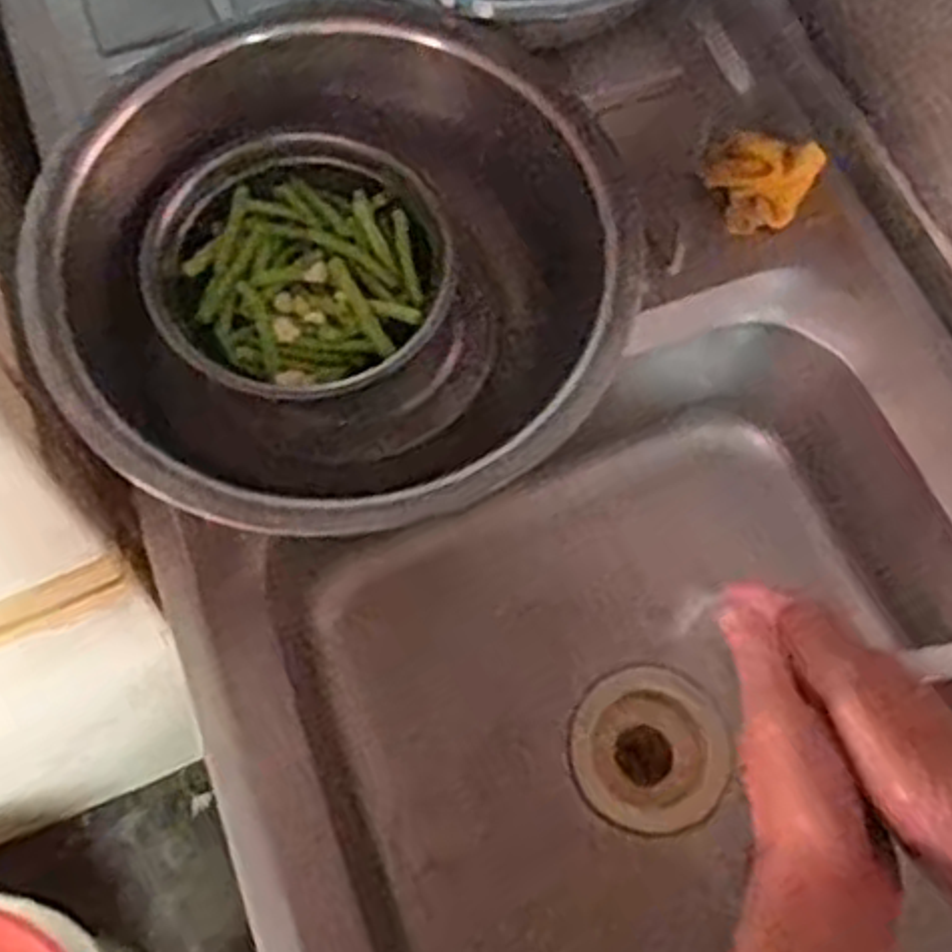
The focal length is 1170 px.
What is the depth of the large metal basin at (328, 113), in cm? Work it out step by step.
Endpoints: (16, 270), (643, 270)
Actual size ~ 37.8 cm
Size in the image = 643 - 16 = 627 px
Distance from the camera = focal length * actual size / size in the image = 1170 * 37.8 / 627 = 70.5 cm
